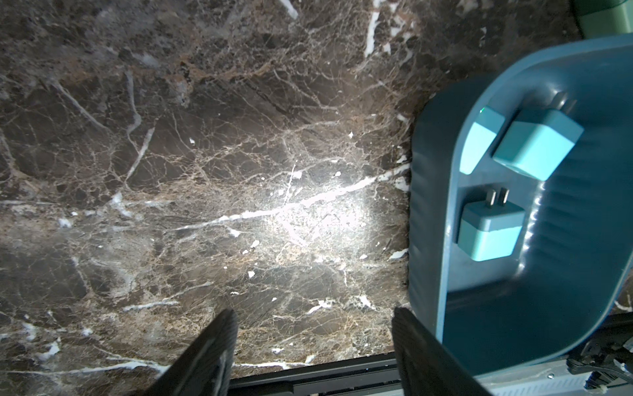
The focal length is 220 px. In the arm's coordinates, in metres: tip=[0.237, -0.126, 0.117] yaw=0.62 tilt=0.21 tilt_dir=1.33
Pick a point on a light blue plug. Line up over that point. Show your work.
Light blue plug: at (541, 136)
Spot straight below the gripper: (292, 214)
Gap right in the image ≈ 0.190 m
Gap up in the image ≈ 0.062 m
Image right, in the arm's axes = (cos(yaw), sin(yaw)) = (cos(0.62), sin(0.62)) = (0.814, 0.581)
Image up, in the arm's axes = (-sin(yaw), cos(yaw)) = (-0.581, 0.814)
Move = gap right × image right + gap up × image up = 0.190 × (0.814, 0.581) + 0.062 × (-0.581, 0.814) = (0.119, 0.161) m
Goal = tip + move = (0.237, -0.126) + (0.119, 0.161) = (0.356, 0.035) m
Distance to move = √(0.119² + 0.161²) = 0.200 m
Lined up to begin with (within 0.02 m)? 0.200 ≥ 0.02, so no
